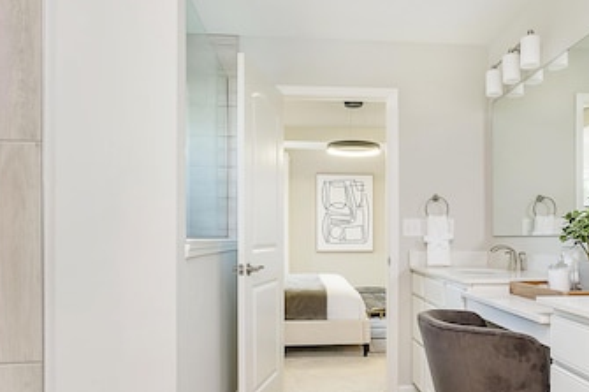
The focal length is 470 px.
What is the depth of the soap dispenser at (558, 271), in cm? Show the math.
Edge pixels: (562, 254), (561, 292)
Physical span ≈ 15.6 cm
Apparent span = √((562 − 561)² + (292 − 254)²) = 38 px
Distance = focal length × physical span ÷ apparent span = 470 × 15.6 ÷ 38 = 192.9 cm
